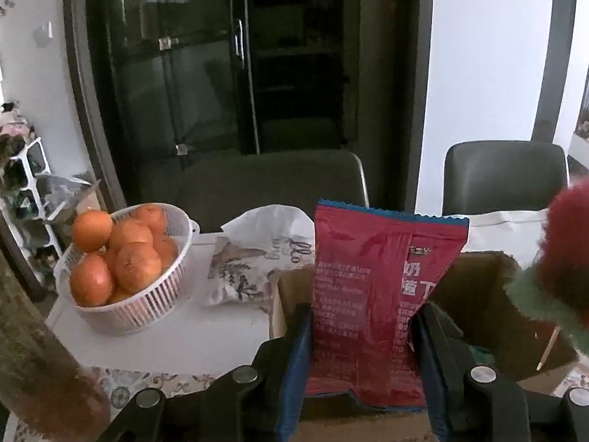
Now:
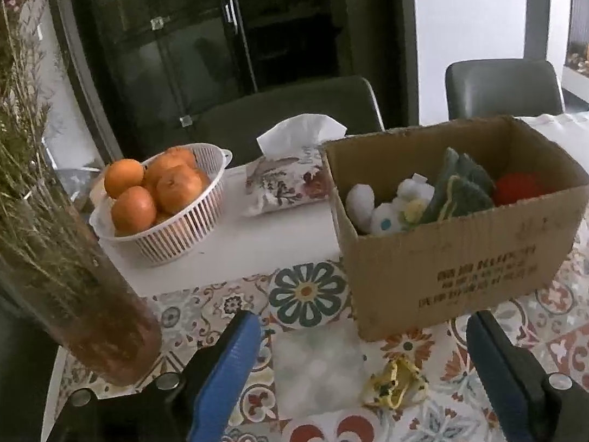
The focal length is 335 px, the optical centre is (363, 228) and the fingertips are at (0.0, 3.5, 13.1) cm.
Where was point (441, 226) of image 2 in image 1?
[377, 419]
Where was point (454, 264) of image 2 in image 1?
[394, 438]
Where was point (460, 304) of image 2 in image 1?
out of view
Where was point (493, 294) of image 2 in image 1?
out of view
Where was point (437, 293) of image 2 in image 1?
out of view
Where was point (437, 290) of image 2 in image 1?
out of view
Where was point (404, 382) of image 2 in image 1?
out of view
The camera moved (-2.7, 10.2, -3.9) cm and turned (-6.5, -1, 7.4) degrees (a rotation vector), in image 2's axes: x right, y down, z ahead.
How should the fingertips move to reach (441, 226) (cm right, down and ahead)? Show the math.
In image 1: (377, 419)
Lens distortion: too large to triangulate
Estimated depth ≈ 23.6 cm
Right of the camera = (x - centre x) * depth / focal length = (441 - 363) * 23.6 / 335 = 5.5 cm
Down from the camera = (y - centre y) * depth / focal length = (226 - 228) * 23.6 / 335 = -0.1 cm
From the fingertips = (right, down, depth) - fingertips = (5.5, -0.1, 23.6) - (0.0, 3.5, 13.1) = (5.5, -3.6, 10.5) cm
Would the fingertips close on that exact spot? no
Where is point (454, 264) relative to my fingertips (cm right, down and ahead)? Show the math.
In image 1: (394, 438)
Lens distortion: too large to triangulate
Estimated depth ≈ 26.9 cm
Right of the camera ≈ 7.5 cm
Down from the camera ≈ 3.0 cm
From the fingertips = (right, down, depth) - fingertips = (7.5, 3.0, 26.9) - (0.0, 3.5, 13.1) = (7.5, -0.5, 13.8) cm
Would the fingertips close on that exact spot? no
